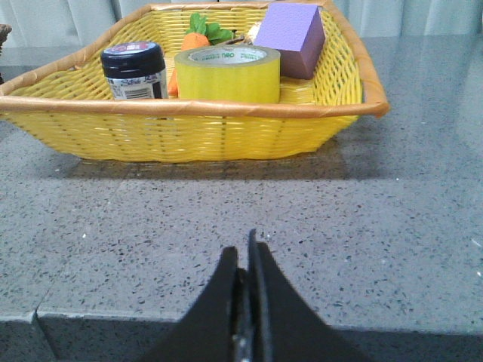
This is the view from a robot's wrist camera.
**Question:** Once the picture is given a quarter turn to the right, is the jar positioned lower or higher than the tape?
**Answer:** Higher

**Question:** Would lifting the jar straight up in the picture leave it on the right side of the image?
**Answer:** No

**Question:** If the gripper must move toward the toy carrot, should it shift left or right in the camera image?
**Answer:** Left

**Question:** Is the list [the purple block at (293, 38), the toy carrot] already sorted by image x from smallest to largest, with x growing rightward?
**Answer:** No

